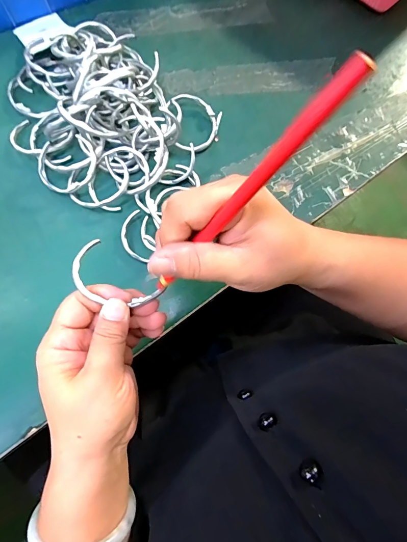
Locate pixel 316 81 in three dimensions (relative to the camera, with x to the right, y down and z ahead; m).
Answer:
(0.134, -0.224, 0.368)

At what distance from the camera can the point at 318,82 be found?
36.6 cm

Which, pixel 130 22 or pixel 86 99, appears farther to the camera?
pixel 130 22

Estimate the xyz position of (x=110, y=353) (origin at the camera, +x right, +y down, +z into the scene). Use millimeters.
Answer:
(-57, 51, 192)

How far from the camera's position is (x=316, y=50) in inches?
14.79

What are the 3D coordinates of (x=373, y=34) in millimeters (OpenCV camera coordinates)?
(208, -291, 383)

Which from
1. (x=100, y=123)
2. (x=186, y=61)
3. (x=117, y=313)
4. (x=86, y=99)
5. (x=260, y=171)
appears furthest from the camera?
(x=186, y=61)

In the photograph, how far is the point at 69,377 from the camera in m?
0.187

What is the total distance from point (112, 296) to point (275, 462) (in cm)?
13.8

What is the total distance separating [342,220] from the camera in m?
1.072

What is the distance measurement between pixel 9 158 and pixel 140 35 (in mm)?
217

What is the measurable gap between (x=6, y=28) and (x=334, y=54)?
1.306ft

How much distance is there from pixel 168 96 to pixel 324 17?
0.225m

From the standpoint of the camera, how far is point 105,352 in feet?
0.630

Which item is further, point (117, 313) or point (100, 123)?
point (100, 123)

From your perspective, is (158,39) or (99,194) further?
(158,39)

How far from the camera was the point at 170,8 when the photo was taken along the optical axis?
1.285 ft

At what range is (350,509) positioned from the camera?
0.142 m

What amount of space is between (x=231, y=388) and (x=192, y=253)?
13.6 centimetres

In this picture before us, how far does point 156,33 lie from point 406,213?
3.392 ft

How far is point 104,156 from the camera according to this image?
1.030 feet

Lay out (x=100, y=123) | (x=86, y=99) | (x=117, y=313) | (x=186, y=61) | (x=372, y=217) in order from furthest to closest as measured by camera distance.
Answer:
(x=372, y=217)
(x=186, y=61)
(x=100, y=123)
(x=86, y=99)
(x=117, y=313)

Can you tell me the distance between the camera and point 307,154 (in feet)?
1.122
